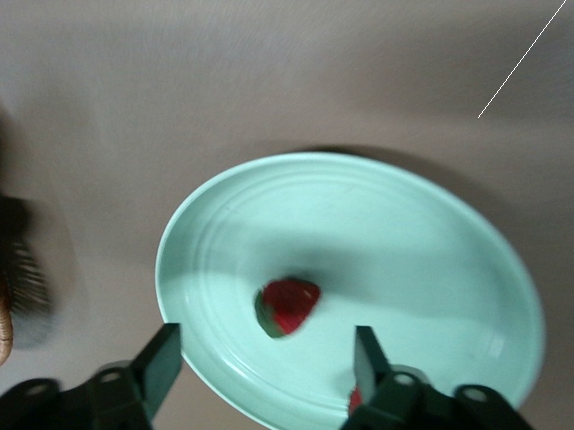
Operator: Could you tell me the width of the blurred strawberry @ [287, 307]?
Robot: I'd put it at 3.5 centimetres.
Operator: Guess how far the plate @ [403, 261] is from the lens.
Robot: It's 17.8 centimetres away.
